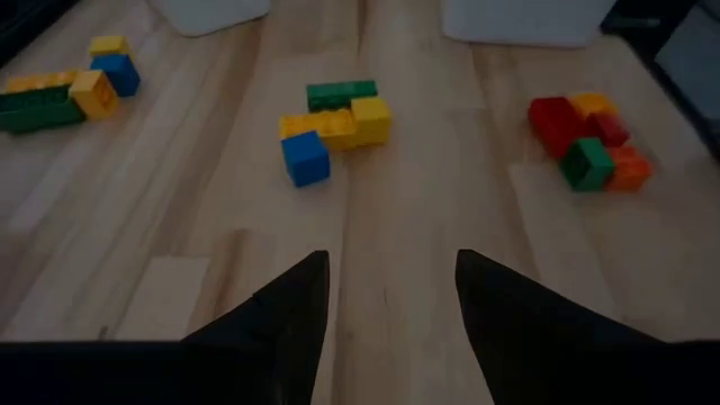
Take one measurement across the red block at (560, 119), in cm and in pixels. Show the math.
True span: about 4.1 cm
Endpoints: (538, 135), (575, 110)
Span in the image = sqrt((575 - 538)^2 + (135 - 110)^2) = 45 px
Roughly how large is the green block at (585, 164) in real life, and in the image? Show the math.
True span: about 4.5 cm
Endpoints: (573, 144), (601, 189)
Span in the image = sqrt((601 - 573)^2 + (189 - 144)^2) = 53 px
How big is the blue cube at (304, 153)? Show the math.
True span: about 3.9 cm
Endpoints: (299, 135), (314, 182)
Span in the image = sqrt((314 - 299)^2 + (182 - 135)^2) = 49 px
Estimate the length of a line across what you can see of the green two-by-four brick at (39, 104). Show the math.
True span: about 3.5 cm
Endpoints: (38, 90), (43, 127)
Span in the image = sqrt((43 - 38)^2 + (127 - 90)^2) = 37 px
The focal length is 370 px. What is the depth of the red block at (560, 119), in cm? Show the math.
Depth = focal length * true span / span in the image = 370 * 4.1 / 45 = 33.7 cm
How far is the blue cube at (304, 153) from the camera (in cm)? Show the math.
Depth = focal length * true span / span in the image = 370 * 3.9 / 49 = 29.4 cm
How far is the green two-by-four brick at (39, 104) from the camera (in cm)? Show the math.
Depth = focal length * true span / span in the image = 370 * 3.5 / 37 = 35.0 cm
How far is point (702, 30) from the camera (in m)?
2.282
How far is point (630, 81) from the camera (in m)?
0.401
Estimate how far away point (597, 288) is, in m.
0.249
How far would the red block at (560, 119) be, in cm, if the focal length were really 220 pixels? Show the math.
Depth = focal length * true span / span in the image = 220 * 4.1 / 45 = 20.0 cm
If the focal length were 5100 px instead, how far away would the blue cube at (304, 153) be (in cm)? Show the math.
Depth = focal length * true span / span in the image = 5100 * 3.9 / 49 = 405.9 cm
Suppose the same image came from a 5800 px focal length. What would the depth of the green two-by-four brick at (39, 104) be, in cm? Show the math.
Depth = focal length * true span / span in the image = 5800 * 3.5 / 37 = 548.6 cm
